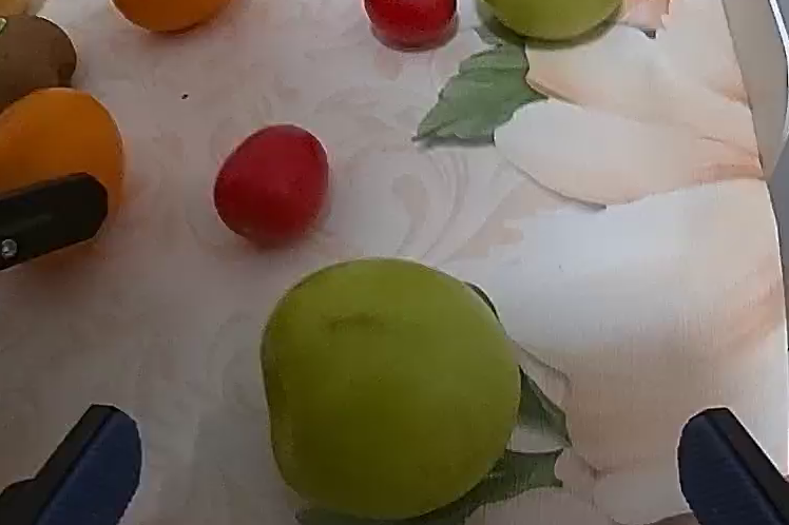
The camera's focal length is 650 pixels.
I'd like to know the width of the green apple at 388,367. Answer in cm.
4.6 cm
